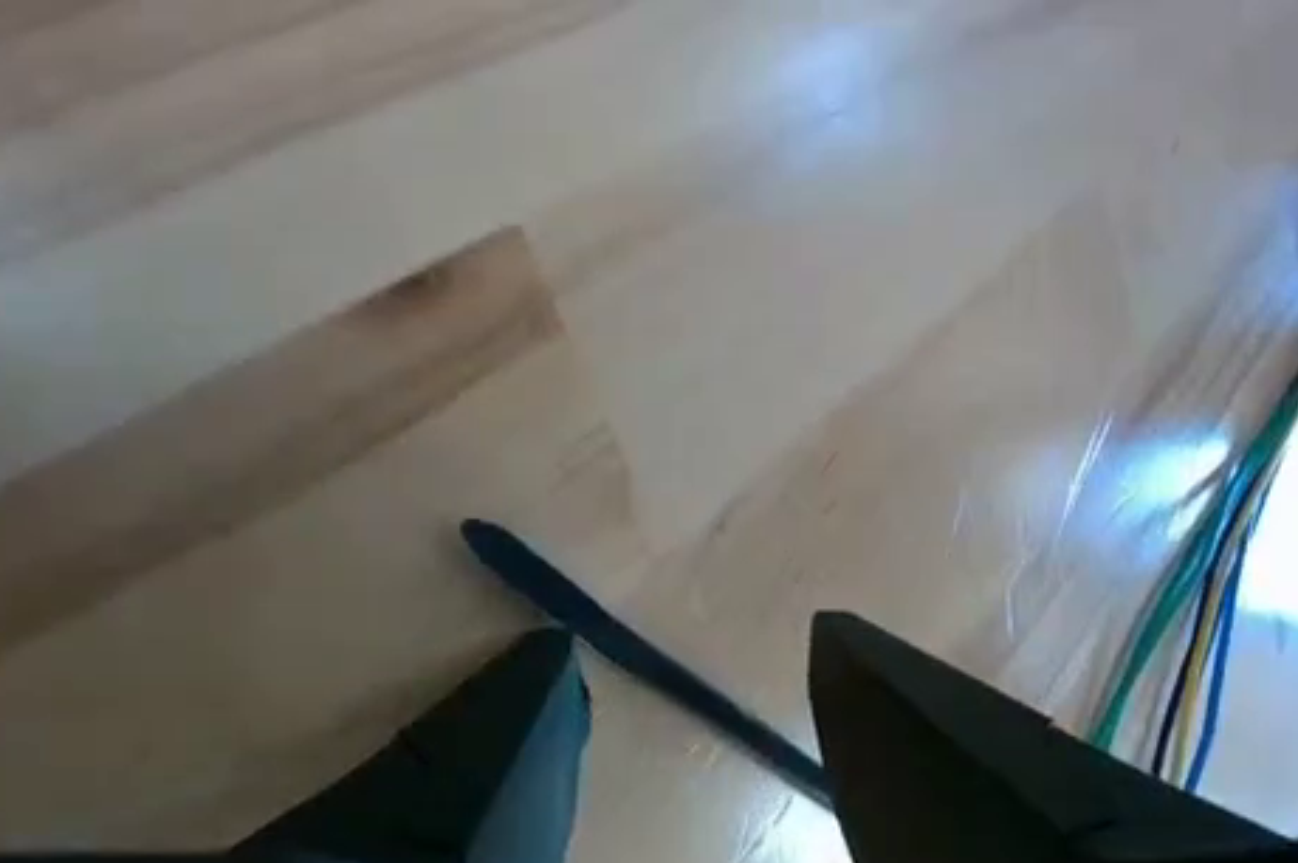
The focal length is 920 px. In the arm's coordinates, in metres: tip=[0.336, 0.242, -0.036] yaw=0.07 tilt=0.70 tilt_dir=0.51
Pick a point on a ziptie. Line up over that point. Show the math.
Ziptie: pixel (641, 658)
Going straight down, the gripper lands at: (709, 661)
Error right in the picture ≈ -0.011 m
Error up in the picture ≈ 0.002 m
Picture right, in the arm's axes = (cos(yaw), sin(yaw)) = (cos(0.07), sin(0.07)) = (0.998, 0.070)
Picture up, in the arm's axes = (-sin(yaw), cos(yaw)) = (-0.070, 0.998)
Move = error right × picture right + error up × picture up = -0.011 × (0.998, 0.070) + 0.002 × (-0.070, 0.998) = (-0.011, 0.001) m
Goal = tip + move = (0.336, 0.242) + (-0.011, 0.001) = (0.325, 0.243) m
Distance to move = √((-0.011)² + 0.001²) = 0.011 m
Lined up to begin with (within 0.02 m)? 0.011 < 0.02, so yes
